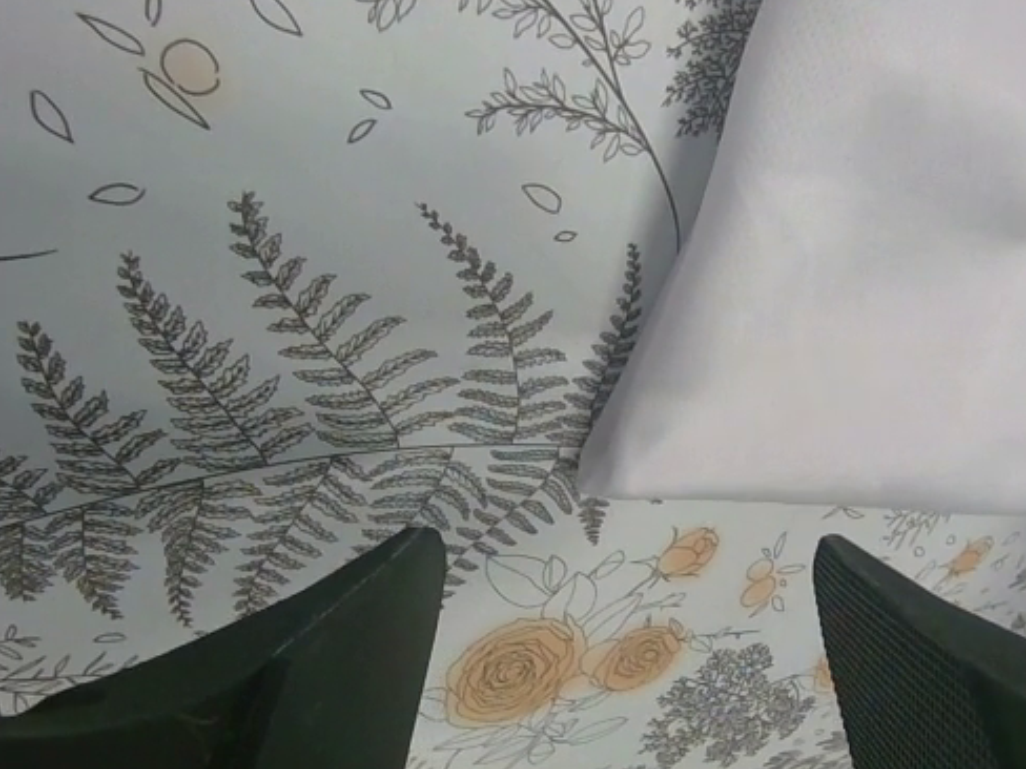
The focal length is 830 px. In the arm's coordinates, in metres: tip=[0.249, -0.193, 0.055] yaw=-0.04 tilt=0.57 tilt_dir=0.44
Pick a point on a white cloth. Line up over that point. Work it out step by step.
White cloth: at (1008, 223)
Where the gripper would land: (528, 434)
Gap right in the image: about 0.115 m
Gap up in the image: about 0.034 m
Image right, in the arm's axes = (cos(yaw), sin(yaw)) = (cos(-0.04), sin(-0.04)) = (0.999, -0.040)
Image up, in the arm's axes = (-sin(yaw), cos(yaw)) = (0.040, 0.999)
Move = gap right * image right + gap up * image up = 0.115 * (0.999, -0.040) + 0.034 * (0.040, 0.999) = (0.116, 0.029) m
Target = tip + move = (0.249, -0.193) + (0.116, 0.029) = (0.365, -0.164) m
Distance to move = sqrt(0.116^2 + 0.029^2) = 0.120 m
Lined up already (within 0.02 m)? 0.120 >= 0.02, so no
